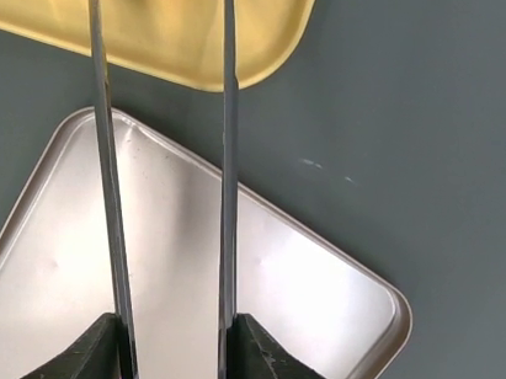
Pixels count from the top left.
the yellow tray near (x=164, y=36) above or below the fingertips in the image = above
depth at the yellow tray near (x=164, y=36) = 20 centimetres
